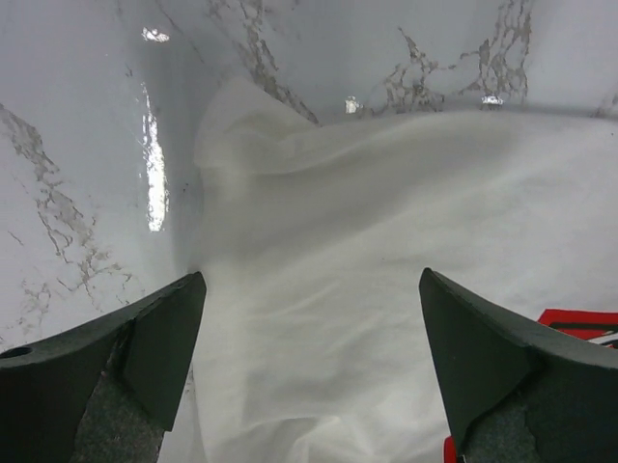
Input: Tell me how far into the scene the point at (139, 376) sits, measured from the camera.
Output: In camera coordinates, the point at (139, 376) has a depth of 94 millimetres.
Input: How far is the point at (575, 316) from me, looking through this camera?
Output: By my estimate, the point at (575, 316) is 250 millimetres from the camera.
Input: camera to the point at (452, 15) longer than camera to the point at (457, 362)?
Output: yes
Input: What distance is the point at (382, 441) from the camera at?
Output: In camera coordinates, the point at (382, 441) has a depth of 311 millimetres.
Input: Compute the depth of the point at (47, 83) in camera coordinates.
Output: Seen from the camera, the point at (47, 83) lies at a depth of 133 millimetres.
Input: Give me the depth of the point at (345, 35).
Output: The point at (345, 35) is at a depth of 141 millimetres.
